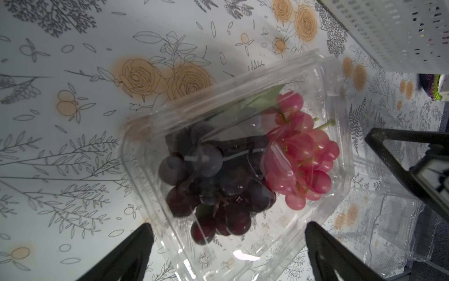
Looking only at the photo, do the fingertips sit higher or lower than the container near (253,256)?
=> Higher
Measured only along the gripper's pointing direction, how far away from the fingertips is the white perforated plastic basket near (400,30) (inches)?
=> 6.3 in
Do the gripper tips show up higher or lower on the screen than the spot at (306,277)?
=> Higher
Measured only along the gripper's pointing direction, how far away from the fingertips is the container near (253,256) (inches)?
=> 2.2 in
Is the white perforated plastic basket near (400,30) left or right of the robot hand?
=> Right
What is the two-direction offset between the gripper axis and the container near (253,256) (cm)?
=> Right 3.4 cm and down 12.8 cm
